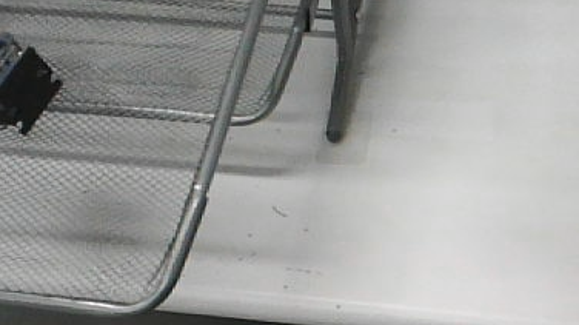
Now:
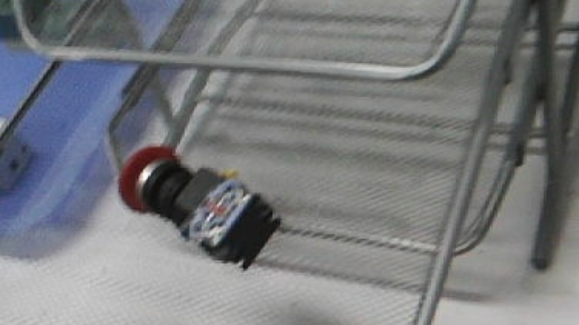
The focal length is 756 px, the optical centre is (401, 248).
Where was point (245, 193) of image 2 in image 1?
[18, 49]
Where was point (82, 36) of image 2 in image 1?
out of view
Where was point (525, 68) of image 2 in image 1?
out of view
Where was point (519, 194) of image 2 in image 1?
[313, 74]
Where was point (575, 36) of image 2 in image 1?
out of view
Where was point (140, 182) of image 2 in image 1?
out of view
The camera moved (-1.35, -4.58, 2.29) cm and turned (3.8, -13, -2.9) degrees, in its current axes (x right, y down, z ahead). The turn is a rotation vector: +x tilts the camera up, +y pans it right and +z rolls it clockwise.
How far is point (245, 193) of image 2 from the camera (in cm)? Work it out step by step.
Same point in image 1: (18, 49)
Lens distortion: small
Corrected for the turn = (18, 49) rotated by (-3.8, 13, 2.9) degrees = (226, 102)
Parallax in y = 102 - 193 = -91 px
Pixels from centre = 102 - 248 = -146 px
Depth = (focal length × move down - pixels from centre × move ahead) / parallax = (756 × (-4.58) - (-146) × 2.29) / (-91) = (-3462.48 - (-334.34)) / (-91) = -3128.14 / (-91) = 34.4 cm
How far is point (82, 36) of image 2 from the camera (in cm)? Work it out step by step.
Same point in image 1: out of view, so can't triangulate
Depth ≈ 40.2 cm
